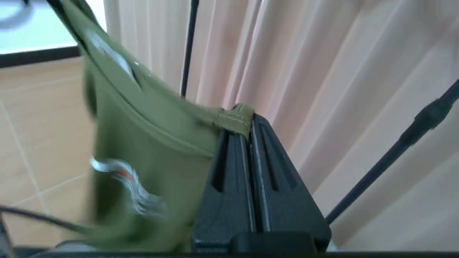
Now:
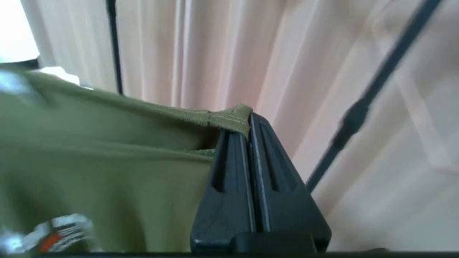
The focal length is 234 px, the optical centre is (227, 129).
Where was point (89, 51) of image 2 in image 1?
[158, 43]
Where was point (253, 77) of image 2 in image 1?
[318, 76]
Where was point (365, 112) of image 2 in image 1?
[448, 109]
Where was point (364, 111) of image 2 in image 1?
[447, 107]
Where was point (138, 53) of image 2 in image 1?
[203, 48]
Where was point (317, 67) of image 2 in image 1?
[386, 69]
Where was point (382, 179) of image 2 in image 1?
[444, 191]
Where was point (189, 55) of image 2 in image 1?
[255, 52]
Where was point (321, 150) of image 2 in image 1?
[378, 154]
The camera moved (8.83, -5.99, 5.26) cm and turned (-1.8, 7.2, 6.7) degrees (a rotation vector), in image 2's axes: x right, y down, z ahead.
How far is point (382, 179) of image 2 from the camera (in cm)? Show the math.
Match in image 1: (444, 191)
Lens distortion: small
Without the rotation = (444, 191) rotated by (1.8, -7.2, -6.7) degrees = (398, 156)
Shift in y = 156 − 179 = -23 px
Pixels from centre = 156 − 129 = 27 px
Depth = (focal length × move down − pixels from centre × move ahead) ÷ shift = (234 × (-5.99) − 27 × 5.26) ÷ (-23) = (-1401.66 − 142.02) ÷ (-23) = -1543.68 ÷ (-23) = 67.1 cm
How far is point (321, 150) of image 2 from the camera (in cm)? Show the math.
Match in image 1: (378, 154)
Lens distortion: small
Without the rotation = (378, 154) rotated by (1.8, -7.2, -6.7) degrees = (340, 130)
Shift in y = 130 − 150 = -20 px
Pixels from centre = 130 − 129 = 1 px
Depth = (focal length × move down − pixels from centre × move ahead) ÷ shift = (234 × (-5.99) − 1 × 5.26) ÷ (-20) = (-1401.66 − 5.26) ÷ (-20) = -1406.92 ÷ (-20) = 70.3 cm
